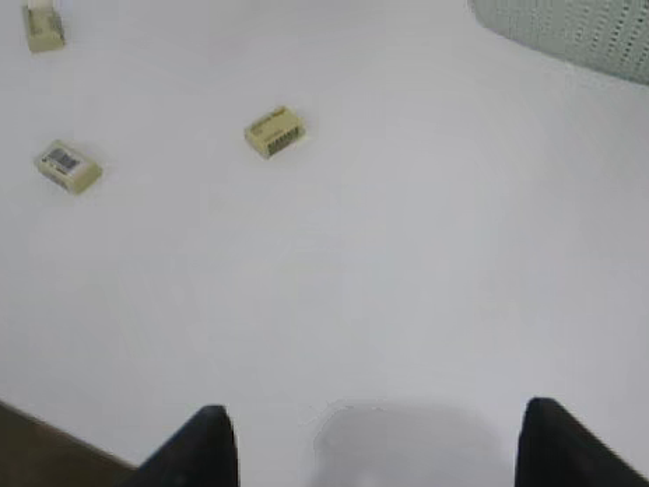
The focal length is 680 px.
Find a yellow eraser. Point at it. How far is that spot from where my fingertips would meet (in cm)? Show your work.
Where the fingertips would meet: pixel (382, 454), depth ≈ 12.1 cm
Yellow eraser: pixel (279, 129), depth ≈ 42.2 cm
Ahead = object depth - fingertip depth = 42.2 - 12.1 = 30.1 cm
Right of the fingertips ≈ -6.6 cm
Down from the fingertips ≈ -13.6 cm
Distance = √(ahead² + right² + down²) = √(30.1² + (-6.6)² + (-13.6)²) = 33.7 cm
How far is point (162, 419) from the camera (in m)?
0.343
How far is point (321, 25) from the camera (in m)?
0.483
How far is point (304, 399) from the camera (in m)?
0.348
